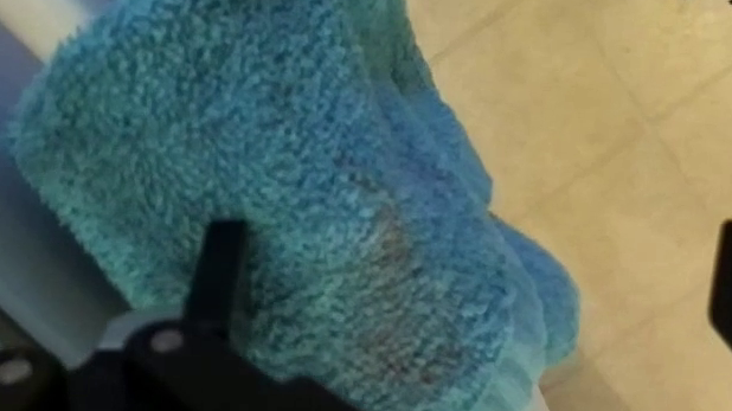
Along the viewing direction, how far away is the blue towel @ column 290, row 103 (metres)? Return JSON.
Answer:
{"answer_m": 0.159}
Compute the depth of pixel column 577, row 72 in camera coordinates. I need it in metres. Return JSON.
Answer:
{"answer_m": 0.958}
Can you tell how far pixel column 30, row 47 is from the camera (metres)? Return JSON.
Answer:
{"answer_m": 0.152}
Tell me if pixel column 316, row 109 is beyond 0.3 m from the camera. Return JSON.
Answer:
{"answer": false}
When you look at this picture and think about how far things are from the camera, which would you say is nearer, pixel column 577, row 6 or pixel column 115, row 151? Return JSON.
Answer:
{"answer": "pixel column 115, row 151"}
In this picture, how far from the camera is pixel column 499, row 193 (metres)? Return JSON.
Answer:
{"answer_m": 0.995}
Roughly how far is the blue towel @ column 290, row 103 from pixel column 577, row 72 in the actual scene (metres)? Return JSON.
Answer:
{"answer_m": 0.845}
